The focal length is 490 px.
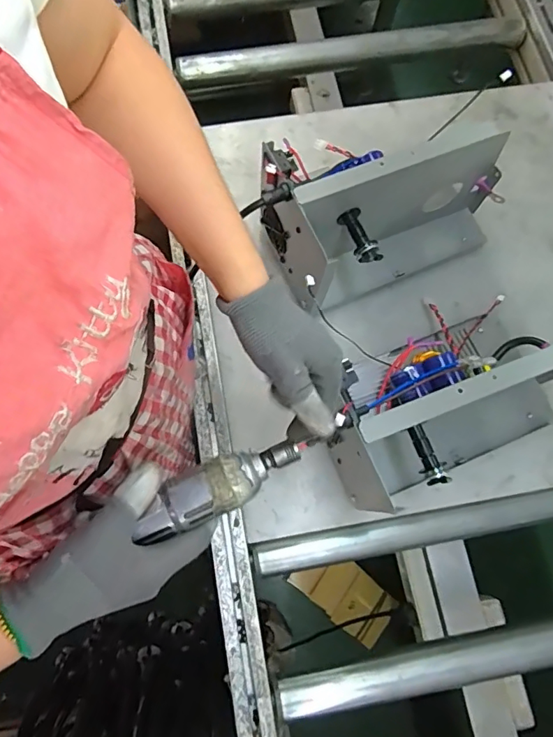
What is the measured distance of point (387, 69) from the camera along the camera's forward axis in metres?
0.94

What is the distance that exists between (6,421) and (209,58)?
2.484ft

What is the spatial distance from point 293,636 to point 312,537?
651 mm

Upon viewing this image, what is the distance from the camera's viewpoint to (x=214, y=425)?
0.61m

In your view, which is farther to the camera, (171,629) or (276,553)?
(171,629)

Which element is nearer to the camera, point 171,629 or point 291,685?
point 291,685

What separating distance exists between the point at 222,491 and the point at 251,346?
0.361 ft

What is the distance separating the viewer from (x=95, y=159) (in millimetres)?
232

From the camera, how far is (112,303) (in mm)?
251

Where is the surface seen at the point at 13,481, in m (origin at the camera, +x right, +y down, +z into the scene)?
(-0.125, 0.053, 0.229)

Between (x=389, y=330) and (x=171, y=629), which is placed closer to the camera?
(x=389, y=330)

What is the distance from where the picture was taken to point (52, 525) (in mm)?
395

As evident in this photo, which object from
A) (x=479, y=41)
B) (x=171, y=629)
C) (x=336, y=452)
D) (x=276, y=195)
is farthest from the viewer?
(x=479, y=41)

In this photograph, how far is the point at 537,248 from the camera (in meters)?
0.71

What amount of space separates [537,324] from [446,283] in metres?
0.13

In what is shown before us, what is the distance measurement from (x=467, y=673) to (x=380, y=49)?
900mm

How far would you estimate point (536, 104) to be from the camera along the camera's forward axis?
0.76 meters

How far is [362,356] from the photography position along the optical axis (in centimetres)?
53.3

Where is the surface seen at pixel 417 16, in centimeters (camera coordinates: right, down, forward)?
(26.6, -67.2, 92.2)

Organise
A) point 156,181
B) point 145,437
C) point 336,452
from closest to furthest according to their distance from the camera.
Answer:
1. point 156,181
2. point 145,437
3. point 336,452

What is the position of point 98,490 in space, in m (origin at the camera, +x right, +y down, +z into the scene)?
(-0.148, 0.100, 0.405)

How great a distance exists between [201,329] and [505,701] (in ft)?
2.34

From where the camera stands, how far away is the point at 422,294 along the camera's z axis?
653 mm
